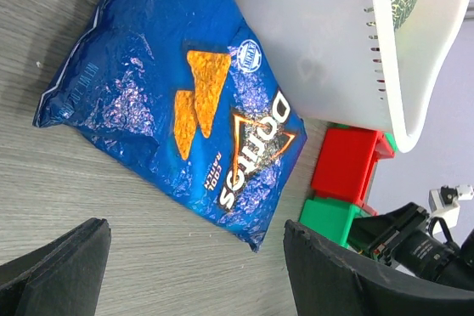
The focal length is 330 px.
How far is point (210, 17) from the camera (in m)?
0.252
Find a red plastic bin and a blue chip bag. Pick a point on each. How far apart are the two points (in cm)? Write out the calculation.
Red plastic bin: pixel (352, 151), depth ≈ 49.6 cm
Blue chip bag: pixel (127, 87), depth ≈ 21.1 cm
Difference in the image plane ≈ 27.1 cm
Depth difference = 49.6 - 21.1 = 28.5 cm
Total distance = √(difference in the image plane² + depth difference²) = √(27.1² + 28.5²) = 39.3 cm
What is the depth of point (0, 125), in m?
0.196
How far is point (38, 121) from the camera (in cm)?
19.2
